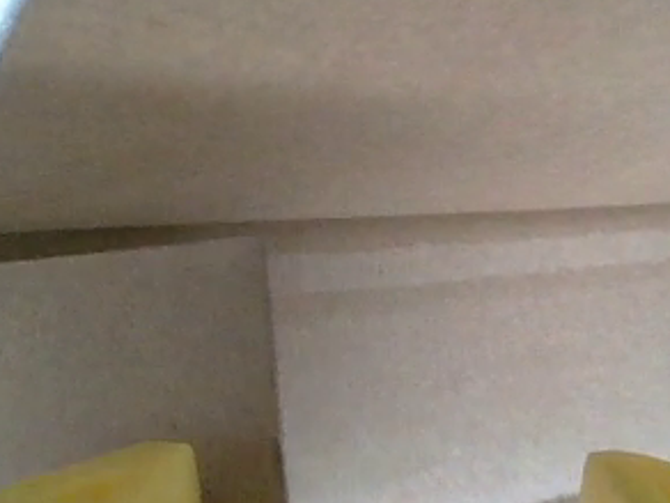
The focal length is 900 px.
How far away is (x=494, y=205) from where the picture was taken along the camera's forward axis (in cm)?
15.3

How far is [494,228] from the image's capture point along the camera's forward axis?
157 mm

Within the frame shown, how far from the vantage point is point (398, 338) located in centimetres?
14.4

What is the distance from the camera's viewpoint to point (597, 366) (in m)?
0.166

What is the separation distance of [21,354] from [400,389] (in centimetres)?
6.0

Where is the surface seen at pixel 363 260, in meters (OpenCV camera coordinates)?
(0.005, 0.001, 0.143)

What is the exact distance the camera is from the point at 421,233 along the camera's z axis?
14.9 centimetres

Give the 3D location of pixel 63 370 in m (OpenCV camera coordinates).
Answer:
(-0.031, 0.014, 0.106)

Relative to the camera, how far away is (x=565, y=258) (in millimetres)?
164

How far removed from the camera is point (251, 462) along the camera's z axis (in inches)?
3.87

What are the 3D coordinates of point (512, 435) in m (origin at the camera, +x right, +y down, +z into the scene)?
(0.031, 0.031, 0.154)

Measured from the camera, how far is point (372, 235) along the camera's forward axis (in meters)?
0.144

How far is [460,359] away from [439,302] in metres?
0.010

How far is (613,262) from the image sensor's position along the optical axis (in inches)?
6.71
